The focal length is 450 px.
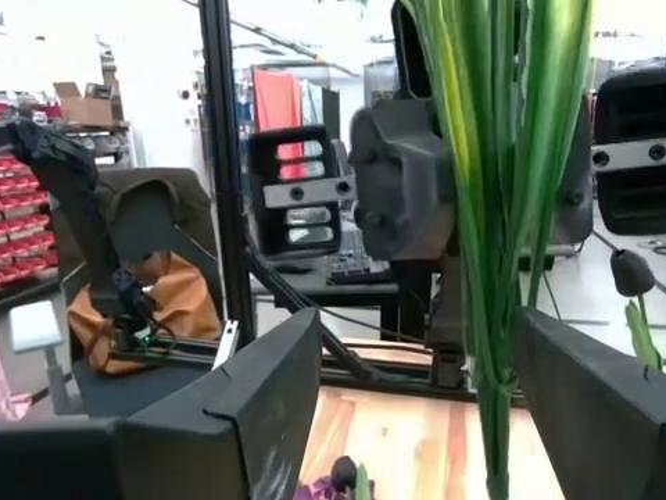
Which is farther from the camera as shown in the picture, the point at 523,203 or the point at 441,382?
the point at 441,382

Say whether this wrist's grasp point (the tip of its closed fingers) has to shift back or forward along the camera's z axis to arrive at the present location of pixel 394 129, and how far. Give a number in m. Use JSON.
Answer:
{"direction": "forward", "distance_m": 0.055}

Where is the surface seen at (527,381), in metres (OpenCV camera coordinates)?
(0.041, 0.028, 0.091)

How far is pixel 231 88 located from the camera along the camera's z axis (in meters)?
0.687

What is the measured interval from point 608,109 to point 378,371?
67.5 cm

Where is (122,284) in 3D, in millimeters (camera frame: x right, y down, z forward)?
(-373, 61, 838)

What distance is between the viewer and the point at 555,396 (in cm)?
8.1

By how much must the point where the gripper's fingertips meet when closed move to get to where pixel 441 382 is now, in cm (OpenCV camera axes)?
(16.0, 20.1, 62.0)

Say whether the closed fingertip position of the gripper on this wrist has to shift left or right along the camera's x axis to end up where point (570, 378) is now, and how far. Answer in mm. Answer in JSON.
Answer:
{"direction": "right", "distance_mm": 20}

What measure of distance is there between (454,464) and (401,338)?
0.337 meters

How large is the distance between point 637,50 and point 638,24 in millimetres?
241

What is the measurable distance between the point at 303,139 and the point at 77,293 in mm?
1489

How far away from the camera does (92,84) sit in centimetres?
400.1

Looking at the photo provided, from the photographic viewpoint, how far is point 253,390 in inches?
2.58

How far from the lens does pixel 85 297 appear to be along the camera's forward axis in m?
1.406

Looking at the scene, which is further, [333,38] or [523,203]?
[333,38]

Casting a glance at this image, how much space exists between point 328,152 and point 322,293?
882mm

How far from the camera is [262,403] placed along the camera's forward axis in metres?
0.066

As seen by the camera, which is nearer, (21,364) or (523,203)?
(523,203)

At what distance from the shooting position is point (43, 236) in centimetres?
394.7

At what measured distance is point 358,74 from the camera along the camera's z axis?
4626mm

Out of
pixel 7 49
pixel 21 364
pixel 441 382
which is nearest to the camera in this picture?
pixel 441 382

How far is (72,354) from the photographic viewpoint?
1480mm

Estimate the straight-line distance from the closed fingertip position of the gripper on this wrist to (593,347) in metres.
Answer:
0.040

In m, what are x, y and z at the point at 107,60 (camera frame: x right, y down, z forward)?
(-1.946, -1.648, 4.084)

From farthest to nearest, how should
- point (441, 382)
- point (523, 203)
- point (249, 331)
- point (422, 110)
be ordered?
point (249, 331), point (441, 382), point (422, 110), point (523, 203)

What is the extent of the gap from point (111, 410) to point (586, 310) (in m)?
3.019
